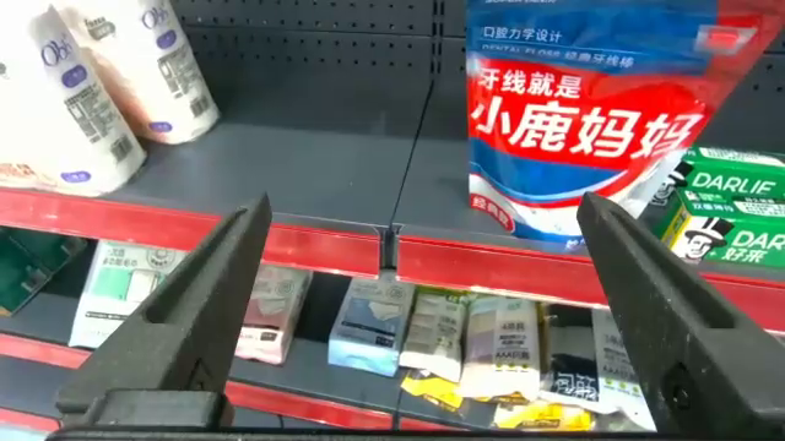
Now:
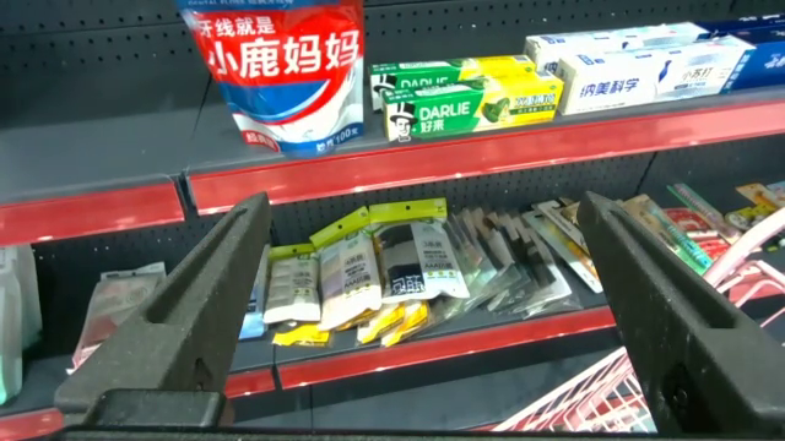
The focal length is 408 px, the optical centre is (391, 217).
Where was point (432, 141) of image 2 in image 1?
[731, 273]
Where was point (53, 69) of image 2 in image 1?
[278, 63]
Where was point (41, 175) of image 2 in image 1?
[251, 187]
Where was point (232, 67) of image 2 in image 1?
[501, 130]
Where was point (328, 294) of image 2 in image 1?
[473, 356]
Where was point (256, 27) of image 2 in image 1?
[556, 88]
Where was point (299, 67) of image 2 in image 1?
[593, 149]
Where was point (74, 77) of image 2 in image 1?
[294, 75]
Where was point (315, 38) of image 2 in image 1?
[634, 116]
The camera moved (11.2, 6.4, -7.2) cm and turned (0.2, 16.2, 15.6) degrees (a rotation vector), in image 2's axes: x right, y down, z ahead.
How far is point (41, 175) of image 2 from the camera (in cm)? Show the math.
In image 1: (251, 187)
Lens distortion: small
With the camera's turn undone = (251, 187) rotated by (-0.2, -16.2, -15.6) degrees = (102, 246)
Disparity in y = 246 - 175 = 71 px
Pixels from centre = 246 - 217 = 29 px
Depth = (focal length * move down - pixels from centre * move ahead) / disparity = (408 * 6.4 - 29 * (-7.2)) / 71 = (2611.2 - (-208.8)) / 71 = 2820 / 71 = 39.7 cm
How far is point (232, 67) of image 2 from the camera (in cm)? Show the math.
In image 1: (501, 130)
Lens distortion: small
With the camera's turn undone = (501, 130) rotated by (-0.2, -16.2, -15.6) degrees = (358, 124)
Disparity in x = 358 - 232 = 126 px
Pixels from centre = 358 - 391 = -33 px
Depth = (focal length * move right - pixels from centre * move ahead) / disparity = (408 * 11.2 - (-33) * (-7.2)) / 126 = (4569.6 - 237.6) / 126 = 4332 / 126 = 34.4 cm
